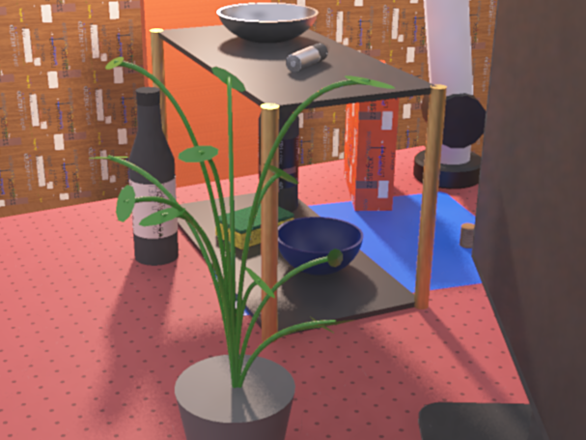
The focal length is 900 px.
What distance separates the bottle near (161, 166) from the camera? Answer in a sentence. I'd estimate 1.138 m.
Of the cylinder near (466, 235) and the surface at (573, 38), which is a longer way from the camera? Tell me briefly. The cylinder near (466, 235), I'd say.
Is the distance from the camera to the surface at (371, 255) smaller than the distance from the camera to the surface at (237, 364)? no
